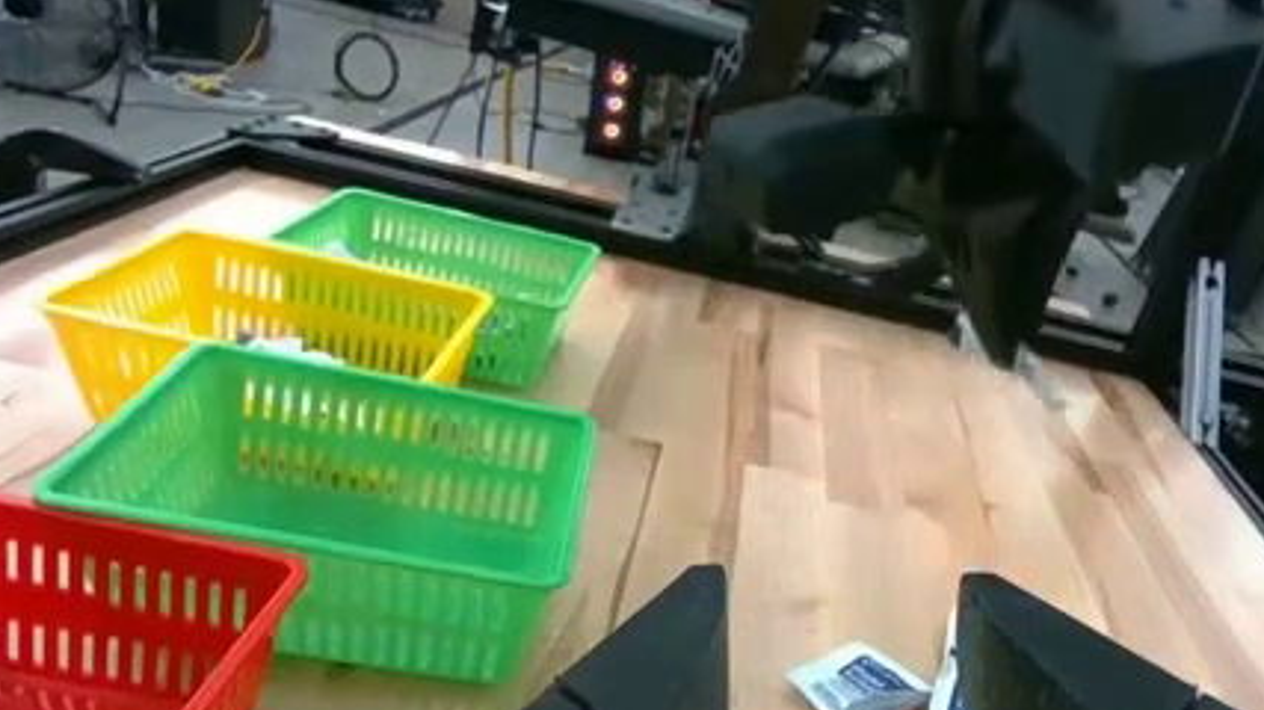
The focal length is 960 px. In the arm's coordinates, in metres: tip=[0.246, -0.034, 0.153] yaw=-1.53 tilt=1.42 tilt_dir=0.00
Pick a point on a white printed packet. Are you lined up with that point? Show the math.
White printed packet: pixel (859, 687)
Where the gripper would land if lowered vertically: below the image
Offset right in the image: about 0.070 m
Offset up in the image: about 0.198 m
Image right, in the arm's axes = (cos(yaw), sin(yaw)) = (cos(-1.53), sin(-1.53)) = (0.041, -0.999)
Image up, in the arm's axes = (-sin(yaw), cos(yaw)) = (0.999, 0.041)
Move = offset right * image right + offset up * image up = 0.070 * (0.041, -0.999) + 0.198 * (0.999, 0.041) = (0.201, -0.062) m
New position = tip + move = (0.246, -0.034) + (0.201, -0.062) = (0.447, -0.096) m
Distance to move = sqrt(0.201^2 + (-0.062)^2) = 0.210 m
Lined up (within 0.02 m)? 0.210 >= 0.02, so no
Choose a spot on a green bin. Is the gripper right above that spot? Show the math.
Green bin: pixel (398, 477)
Where the gripper would land if lowered vertically: below the image
Offset right in the image: about -0.129 m
Offset up in the image: about 0.253 m
Image right, in the arm's axes = (cos(yaw), sin(yaw)) = (cos(-1.53), sin(-1.53)) = (0.041, -0.999)
Image up, in the arm's axes = (-sin(yaw), cos(yaw)) = (0.999, 0.041)
Move = offset right * image right + offset up * image up = -0.129 * (0.041, -0.999) + 0.253 * (0.999, 0.041) = (0.247, 0.139) m
New position = tip + move = (0.246, -0.034) + (0.247, 0.139) = (0.493, 0.105) m
Distance to move = sqrt(0.247^2 + 0.139^2) = 0.283 m
Lined up (within 0.02 m)? 0.283 >= 0.02, so no
